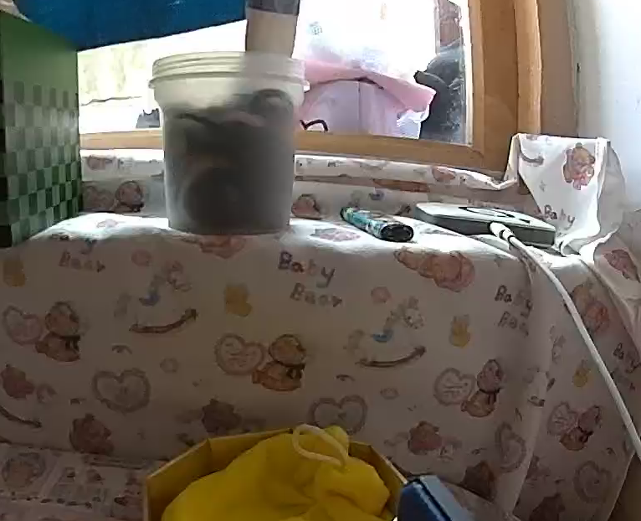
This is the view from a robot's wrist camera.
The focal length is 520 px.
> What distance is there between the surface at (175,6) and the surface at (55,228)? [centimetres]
~16.7 centimeters
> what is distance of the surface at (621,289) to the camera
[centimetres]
~29.0 centimeters
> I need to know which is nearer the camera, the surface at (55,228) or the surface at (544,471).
the surface at (55,228)
